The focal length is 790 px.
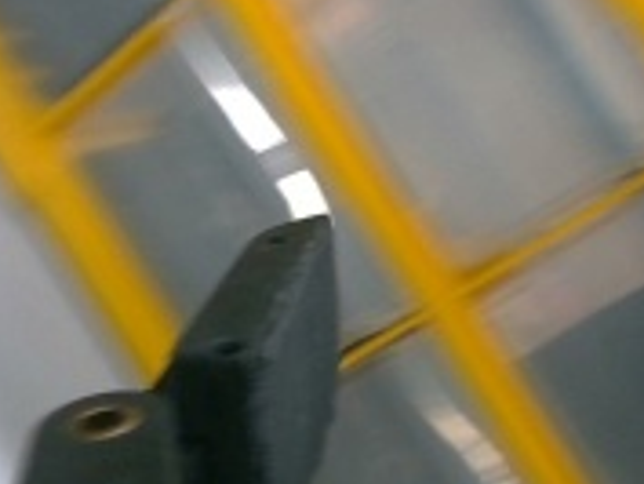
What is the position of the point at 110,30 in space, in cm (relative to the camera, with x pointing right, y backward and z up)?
(-6.6, -27.0, 6.8)

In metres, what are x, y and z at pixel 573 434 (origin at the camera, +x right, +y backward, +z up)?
(0.074, -0.226, -0.057)

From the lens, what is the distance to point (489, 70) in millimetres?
218

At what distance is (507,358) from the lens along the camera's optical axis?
22.8 cm

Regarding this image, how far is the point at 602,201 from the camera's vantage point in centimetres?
21.0

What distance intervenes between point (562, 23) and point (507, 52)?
0.057 ft

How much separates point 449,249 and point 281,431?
0.521 ft

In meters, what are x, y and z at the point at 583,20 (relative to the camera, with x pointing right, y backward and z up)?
(0.069, -0.199, 0.059)

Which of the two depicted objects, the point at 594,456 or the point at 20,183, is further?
the point at 20,183

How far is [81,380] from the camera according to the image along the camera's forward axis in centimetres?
27.4

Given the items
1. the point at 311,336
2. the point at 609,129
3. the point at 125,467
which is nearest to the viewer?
the point at 125,467

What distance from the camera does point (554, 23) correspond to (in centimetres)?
20.6

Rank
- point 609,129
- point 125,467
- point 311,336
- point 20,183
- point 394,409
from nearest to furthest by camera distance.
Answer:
point 125,467 < point 311,336 < point 609,129 < point 394,409 < point 20,183

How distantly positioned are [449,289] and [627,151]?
2.53 inches

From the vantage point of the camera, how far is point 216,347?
76 mm

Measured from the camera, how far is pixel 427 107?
0.750 ft

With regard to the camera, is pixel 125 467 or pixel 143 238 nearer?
pixel 125 467

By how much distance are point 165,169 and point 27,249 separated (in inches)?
2.16

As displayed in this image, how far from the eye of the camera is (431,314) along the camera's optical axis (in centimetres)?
23.1

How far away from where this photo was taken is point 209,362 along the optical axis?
7.4cm

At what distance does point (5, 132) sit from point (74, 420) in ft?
0.74

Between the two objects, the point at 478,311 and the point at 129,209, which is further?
the point at 129,209
